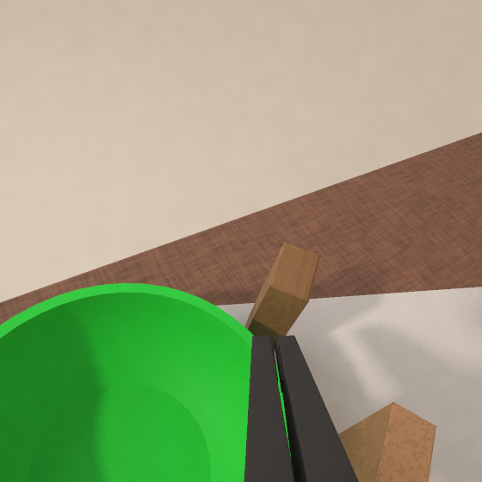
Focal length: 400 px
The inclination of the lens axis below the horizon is 50°.
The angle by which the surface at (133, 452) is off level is 0°.
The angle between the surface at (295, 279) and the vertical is 90°.
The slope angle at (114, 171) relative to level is 0°.
